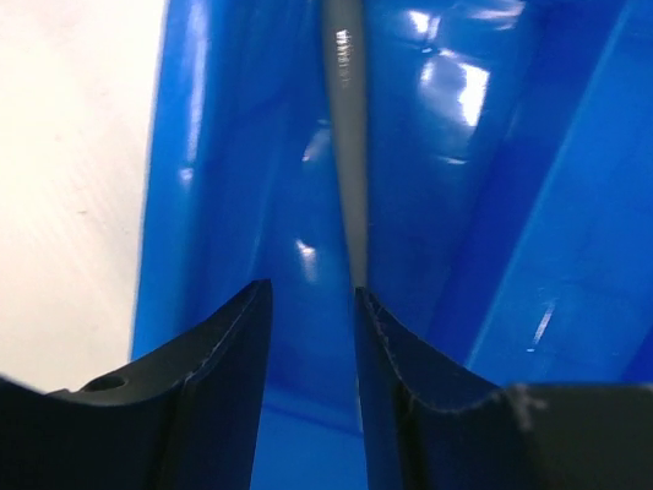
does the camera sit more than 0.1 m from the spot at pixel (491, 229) Yes.
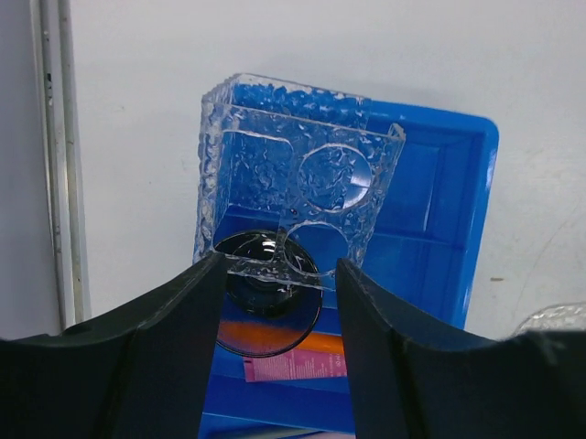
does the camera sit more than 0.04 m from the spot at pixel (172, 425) Yes.
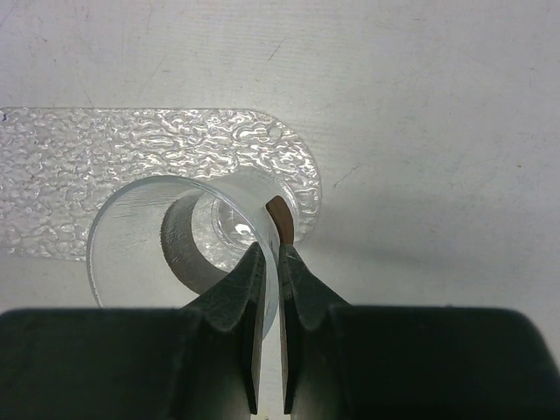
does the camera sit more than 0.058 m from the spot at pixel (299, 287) Yes.
